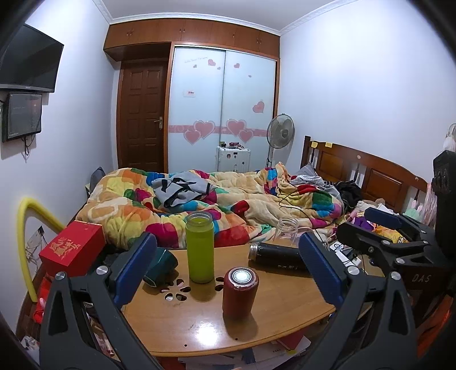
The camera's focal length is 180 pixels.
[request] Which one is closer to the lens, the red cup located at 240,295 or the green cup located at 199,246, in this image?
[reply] the red cup
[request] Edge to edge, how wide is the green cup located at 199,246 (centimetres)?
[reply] approx. 6.0 centimetres
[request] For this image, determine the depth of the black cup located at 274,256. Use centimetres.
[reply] approx. 43.2 centimetres
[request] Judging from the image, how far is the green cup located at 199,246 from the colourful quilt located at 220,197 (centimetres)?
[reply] approx. 64.4 centimetres
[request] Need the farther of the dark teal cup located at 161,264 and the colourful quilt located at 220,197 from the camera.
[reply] the colourful quilt
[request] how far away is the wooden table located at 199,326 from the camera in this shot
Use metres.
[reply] approx. 0.263 metres
